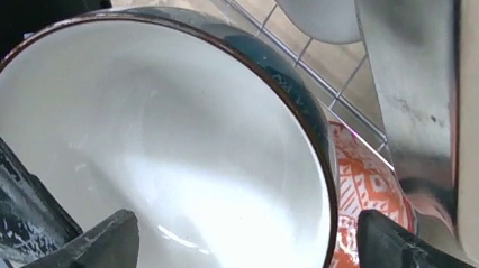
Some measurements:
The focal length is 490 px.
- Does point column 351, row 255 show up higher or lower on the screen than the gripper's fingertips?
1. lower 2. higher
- 1
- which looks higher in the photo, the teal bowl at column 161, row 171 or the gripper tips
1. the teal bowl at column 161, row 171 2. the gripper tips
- 1
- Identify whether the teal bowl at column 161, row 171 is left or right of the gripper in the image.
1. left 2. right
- 1
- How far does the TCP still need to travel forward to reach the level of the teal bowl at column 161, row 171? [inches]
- 0.7 in.
